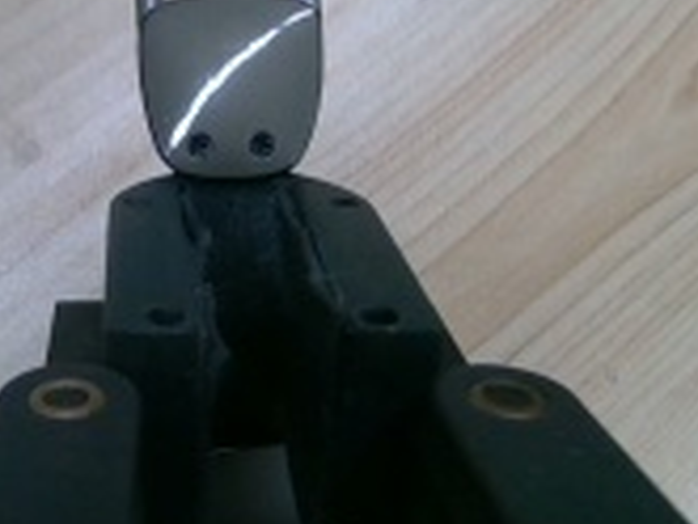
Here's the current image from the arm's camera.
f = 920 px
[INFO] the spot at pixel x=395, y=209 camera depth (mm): 179
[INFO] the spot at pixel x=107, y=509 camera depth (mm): 60
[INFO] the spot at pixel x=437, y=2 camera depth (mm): 190
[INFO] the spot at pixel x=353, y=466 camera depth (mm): 85
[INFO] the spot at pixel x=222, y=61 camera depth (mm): 110
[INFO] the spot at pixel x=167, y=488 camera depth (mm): 80
